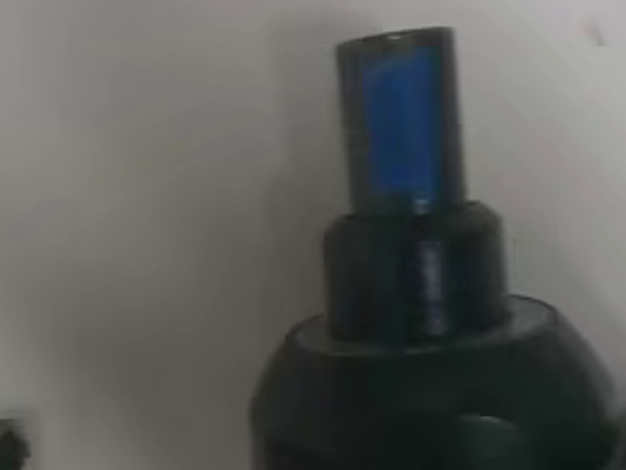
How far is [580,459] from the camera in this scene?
82 millimetres

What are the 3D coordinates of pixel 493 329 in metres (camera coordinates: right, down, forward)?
(0.016, 0.009, 0.085)

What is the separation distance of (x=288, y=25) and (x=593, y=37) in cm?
3.0

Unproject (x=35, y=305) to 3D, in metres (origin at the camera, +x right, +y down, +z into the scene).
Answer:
(-0.031, 0.008, 0.106)

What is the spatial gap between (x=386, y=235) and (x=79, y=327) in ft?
0.13

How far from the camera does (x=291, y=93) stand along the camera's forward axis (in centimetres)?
10.0

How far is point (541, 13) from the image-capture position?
0.324 feet

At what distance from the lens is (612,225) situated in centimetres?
10.1

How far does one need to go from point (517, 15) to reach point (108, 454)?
0.207 feet

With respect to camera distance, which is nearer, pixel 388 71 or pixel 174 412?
pixel 388 71

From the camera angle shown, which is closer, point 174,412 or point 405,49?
point 405,49

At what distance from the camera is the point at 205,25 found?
10.0 cm

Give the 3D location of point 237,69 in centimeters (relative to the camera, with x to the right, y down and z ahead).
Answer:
(-0.8, -1.7, 10.1)

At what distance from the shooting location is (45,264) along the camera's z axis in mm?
104

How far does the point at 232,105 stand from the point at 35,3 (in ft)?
0.07

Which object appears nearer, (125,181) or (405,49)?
(405,49)

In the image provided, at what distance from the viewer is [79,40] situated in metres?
0.10

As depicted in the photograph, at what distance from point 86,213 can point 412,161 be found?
0.126 ft

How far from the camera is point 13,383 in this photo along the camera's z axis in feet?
0.35

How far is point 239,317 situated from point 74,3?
0.120ft

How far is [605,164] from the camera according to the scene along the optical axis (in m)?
0.10
